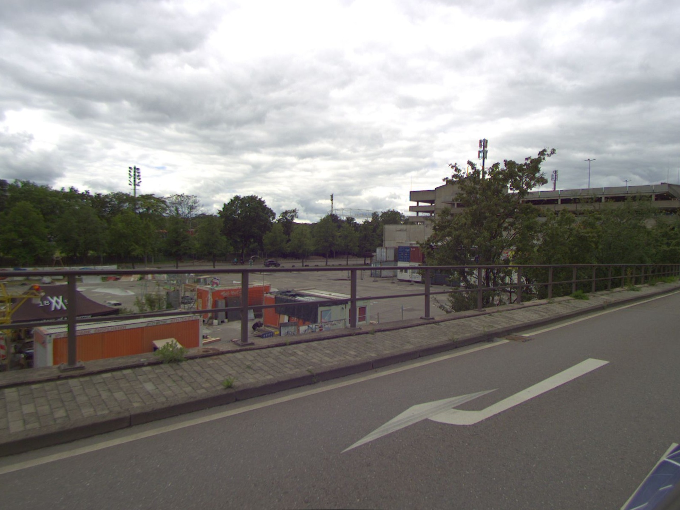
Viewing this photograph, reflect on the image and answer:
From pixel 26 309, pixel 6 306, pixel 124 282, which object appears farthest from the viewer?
pixel 124 282

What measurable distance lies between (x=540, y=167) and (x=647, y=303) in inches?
271

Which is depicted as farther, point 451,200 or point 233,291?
point 233,291

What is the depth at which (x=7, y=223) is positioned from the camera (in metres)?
61.0

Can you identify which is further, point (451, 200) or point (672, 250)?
point (672, 250)

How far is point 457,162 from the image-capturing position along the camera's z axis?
1804 cm

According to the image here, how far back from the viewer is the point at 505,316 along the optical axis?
9.24 meters

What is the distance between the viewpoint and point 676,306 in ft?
42.6

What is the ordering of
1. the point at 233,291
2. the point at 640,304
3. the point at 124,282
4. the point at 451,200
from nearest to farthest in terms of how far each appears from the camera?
1. the point at 640,304
2. the point at 451,200
3. the point at 233,291
4. the point at 124,282

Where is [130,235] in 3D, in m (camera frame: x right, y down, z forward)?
(-36.97, -3.36, 74.29)

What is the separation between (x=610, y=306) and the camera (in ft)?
40.8

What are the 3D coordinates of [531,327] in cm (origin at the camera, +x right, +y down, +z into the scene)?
(402, 146, 887)

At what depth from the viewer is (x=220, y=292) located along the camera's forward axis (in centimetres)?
3461

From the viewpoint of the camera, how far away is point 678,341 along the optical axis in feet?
24.9

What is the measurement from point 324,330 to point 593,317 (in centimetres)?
1818

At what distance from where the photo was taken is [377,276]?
77.9 metres

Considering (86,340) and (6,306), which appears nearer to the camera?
(86,340)

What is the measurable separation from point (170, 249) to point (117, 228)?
1035 centimetres

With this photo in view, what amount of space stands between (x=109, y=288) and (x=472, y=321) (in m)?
53.8

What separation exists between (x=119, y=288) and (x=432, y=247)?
45909 mm

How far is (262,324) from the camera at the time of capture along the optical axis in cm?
3061

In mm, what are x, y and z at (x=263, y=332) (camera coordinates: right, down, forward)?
(-5289, 5125, 29156)

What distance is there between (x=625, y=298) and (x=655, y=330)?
6.00 metres
